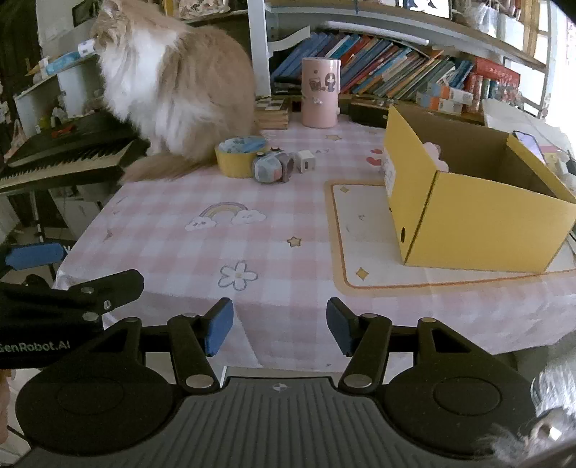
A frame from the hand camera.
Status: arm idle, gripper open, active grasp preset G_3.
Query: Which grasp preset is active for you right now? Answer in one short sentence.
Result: The active grasp preset is G_3.
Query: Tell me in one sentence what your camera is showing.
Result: A fluffy cat sits on a table with a pink patterned cover, along with an open yellow box and a few small items, while shelves of books stand behind and black gripper parts show in the foreground.
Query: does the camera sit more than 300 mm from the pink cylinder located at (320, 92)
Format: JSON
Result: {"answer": true}
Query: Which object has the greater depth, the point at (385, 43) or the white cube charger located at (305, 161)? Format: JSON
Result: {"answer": "point at (385, 43)"}
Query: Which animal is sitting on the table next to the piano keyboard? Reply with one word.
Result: Cat
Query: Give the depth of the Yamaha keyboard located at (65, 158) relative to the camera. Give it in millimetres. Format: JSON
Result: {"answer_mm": 580}
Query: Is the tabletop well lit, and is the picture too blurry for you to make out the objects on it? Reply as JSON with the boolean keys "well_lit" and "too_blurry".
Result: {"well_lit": true, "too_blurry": false}
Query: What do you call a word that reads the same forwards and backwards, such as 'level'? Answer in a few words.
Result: A palindrome
